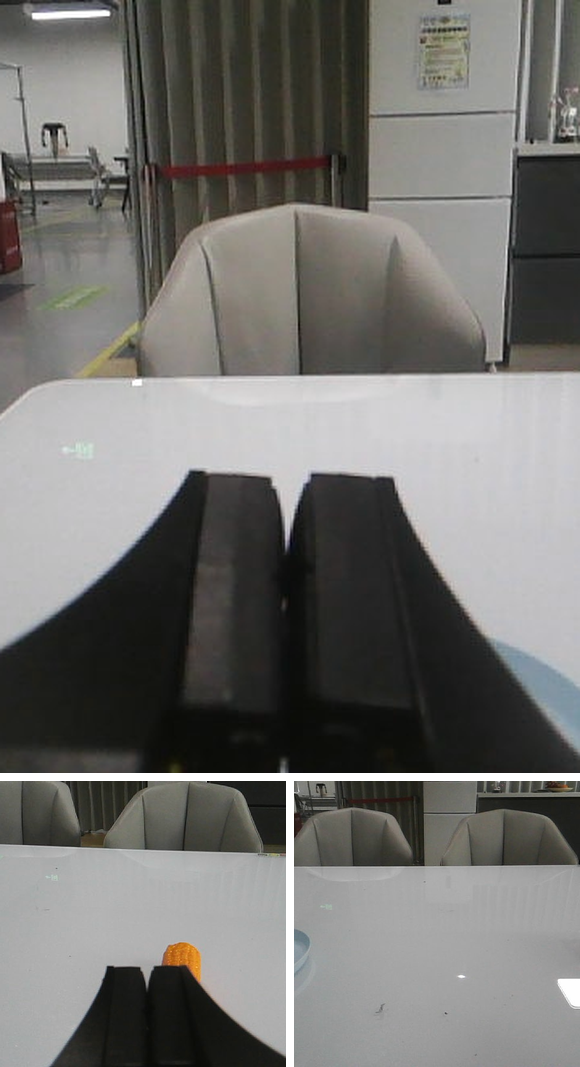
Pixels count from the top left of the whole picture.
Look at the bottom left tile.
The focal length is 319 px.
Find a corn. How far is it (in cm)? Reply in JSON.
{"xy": [183, 957], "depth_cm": 36.7}
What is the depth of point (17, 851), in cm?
89.0
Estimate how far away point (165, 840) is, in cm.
105.8
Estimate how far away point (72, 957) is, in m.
0.439
